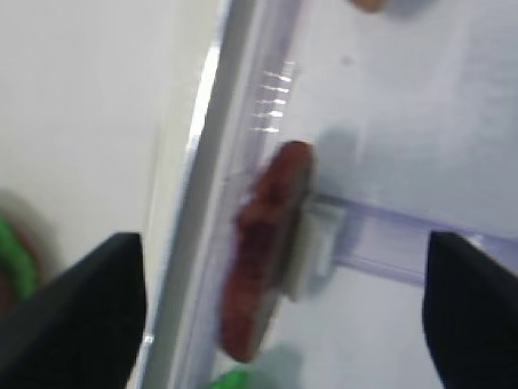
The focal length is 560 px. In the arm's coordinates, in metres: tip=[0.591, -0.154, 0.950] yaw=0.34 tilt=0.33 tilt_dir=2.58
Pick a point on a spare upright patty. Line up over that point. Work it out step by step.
Spare upright patty: at (265, 253)
Where the gripper would land: (349, 166)
Gap right in the picture ≈ -0.021 m
Gap up in the picture ≈ -0.019 m
Picture right, in the arm's axes = (cos(yaw), sin(yaw)) = (cos(0.34), sin(0.34)) = (0.943, 0.333)
Picture up, in the arm's axes = (-sin(yaw), cos(yaw)) = (-0.333, 0.943)
Move = gap right * picture right + gap up * picture up = -0.021 * (0.943, 0.333) + (-0.019) * (-0.333, 0.943) = (-0.013, -0.025) m
Goal = tip + move = (0.591, -0.154) + (-0.013, -0.025) = (0.578, -0.179) m
Distance to move = sqrt((-0.013)^2 + (-0.025)^2) = 0.028 m
Lined up before moving (within 0.02 m)? 0.028 >= 0.02, so no
